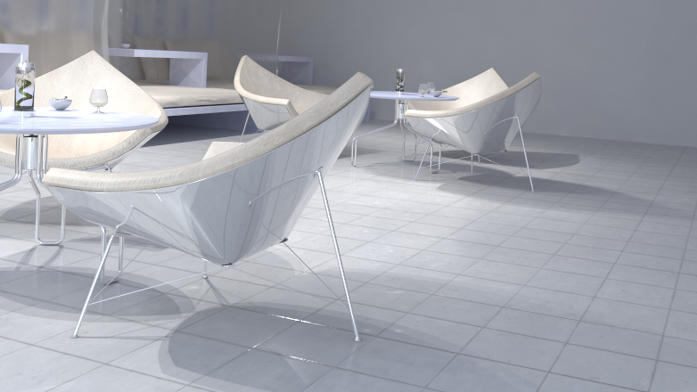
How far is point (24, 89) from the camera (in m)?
2.68
